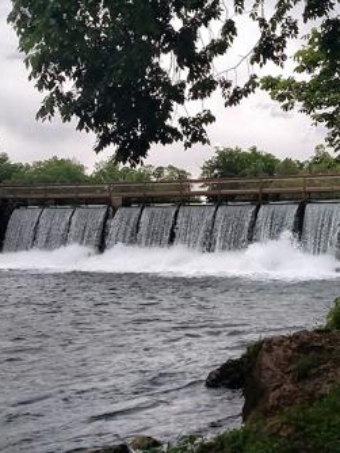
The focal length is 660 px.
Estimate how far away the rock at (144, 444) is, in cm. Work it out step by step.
Opposite edges: (128, 447), (160, 441)
True size ≈ 36.6 cm
Size in the image = √((160 − 128)² + (447 − 441)²) = 33 px
Distance = focal length × true size ÷ size in the image = 660 × 36.6 ÷ 33 = 732.0 cm
